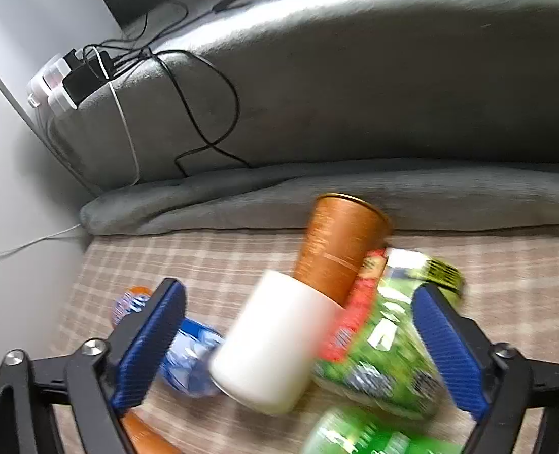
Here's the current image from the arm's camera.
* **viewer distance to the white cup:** 18.5 centimetres.
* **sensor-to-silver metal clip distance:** No silver metal clip visible.
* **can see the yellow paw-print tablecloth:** False.
